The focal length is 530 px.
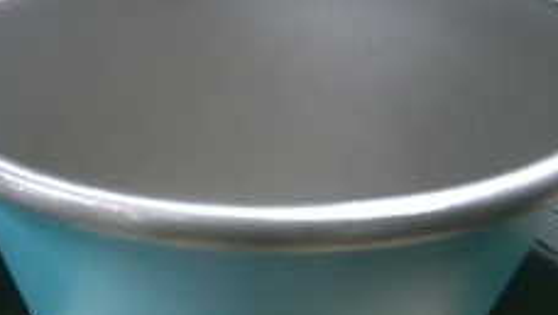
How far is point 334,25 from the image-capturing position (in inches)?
4.46

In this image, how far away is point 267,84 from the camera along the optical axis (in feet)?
0.405

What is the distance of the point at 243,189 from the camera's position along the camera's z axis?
0.428 ft

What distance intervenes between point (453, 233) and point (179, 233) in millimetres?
22

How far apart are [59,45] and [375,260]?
0.234 feet

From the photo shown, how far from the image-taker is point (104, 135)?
0.105m

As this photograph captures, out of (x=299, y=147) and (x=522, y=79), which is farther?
(x=299, y=147)

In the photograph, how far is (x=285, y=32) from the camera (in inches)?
4.69

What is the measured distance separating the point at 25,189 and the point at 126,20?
70 mm

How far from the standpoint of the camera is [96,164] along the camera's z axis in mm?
103

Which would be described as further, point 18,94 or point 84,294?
point 18,94

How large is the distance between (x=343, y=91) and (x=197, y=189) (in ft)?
0.133

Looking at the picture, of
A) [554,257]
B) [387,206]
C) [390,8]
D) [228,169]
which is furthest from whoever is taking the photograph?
[228,169]

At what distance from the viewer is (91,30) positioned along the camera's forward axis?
0.321ft

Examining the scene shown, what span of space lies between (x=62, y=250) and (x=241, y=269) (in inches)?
0.71

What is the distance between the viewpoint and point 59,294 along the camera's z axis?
0.055m

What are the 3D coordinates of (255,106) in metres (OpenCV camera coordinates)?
(-0.006, -0.012, 0.126)

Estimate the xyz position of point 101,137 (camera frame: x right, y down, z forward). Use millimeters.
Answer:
(-36, -4, 105)

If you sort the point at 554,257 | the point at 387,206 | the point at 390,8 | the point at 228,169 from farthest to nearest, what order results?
the point at 228,169
the point at 390,8
the point at 554,257
the point at 387,206

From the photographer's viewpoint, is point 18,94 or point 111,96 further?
point 111,96

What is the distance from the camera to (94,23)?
9.8 cm

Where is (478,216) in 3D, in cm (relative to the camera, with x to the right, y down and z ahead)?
(1.5, 0.5, 4.5)

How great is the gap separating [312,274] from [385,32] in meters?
0.071
